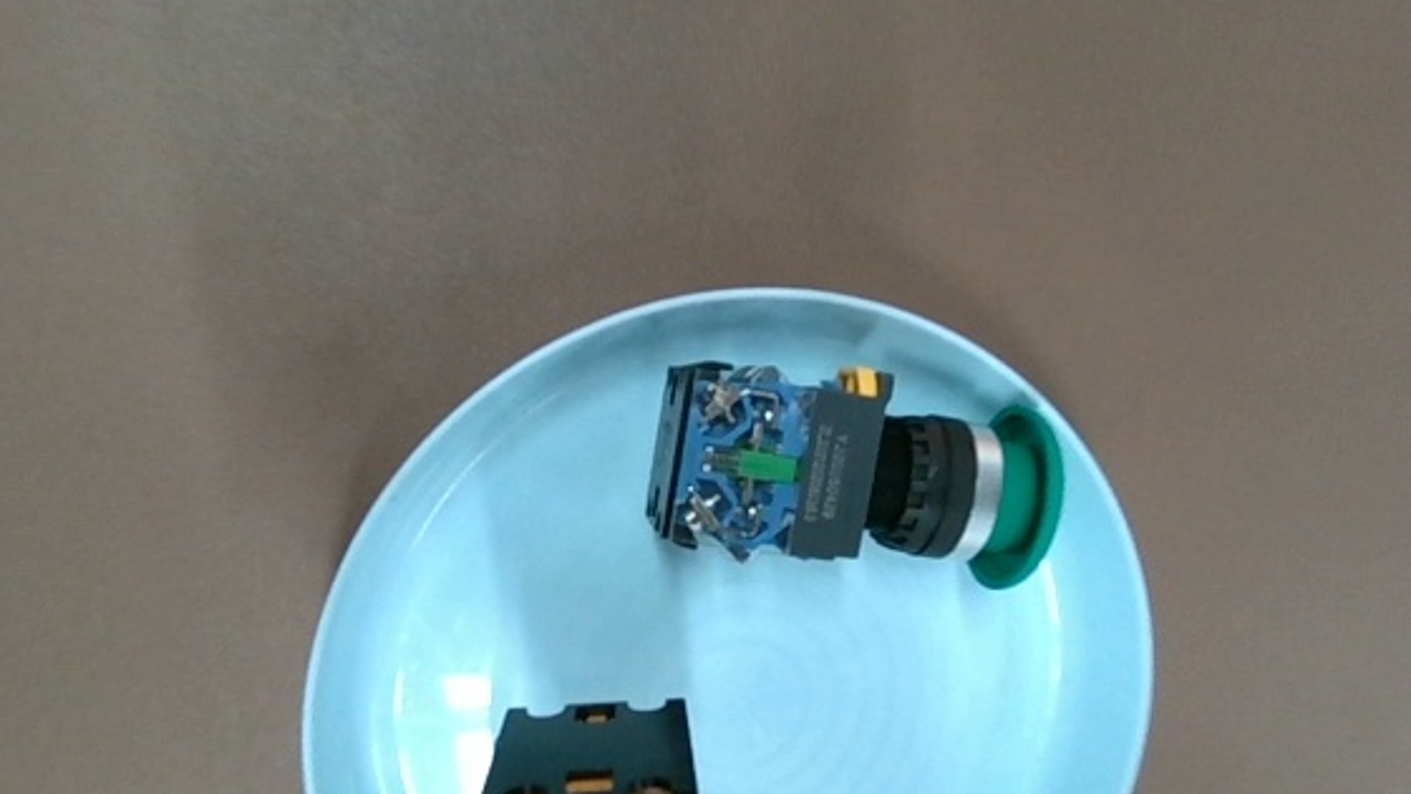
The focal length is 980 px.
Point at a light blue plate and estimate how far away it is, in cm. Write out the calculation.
Position in the image: (923, 739)
Edges: (335, 583), (1149, 668)
Size in the image = √((1149 - 335)² + (668 - 583)²) = 818 px
Actual size ≈ 17.8 cm
Depth = focal length · actual size / size in the image = 980 · 17.8 / 818 = 21.3 cm
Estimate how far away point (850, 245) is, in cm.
20.9
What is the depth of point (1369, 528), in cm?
24.7
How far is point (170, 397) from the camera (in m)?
0.191
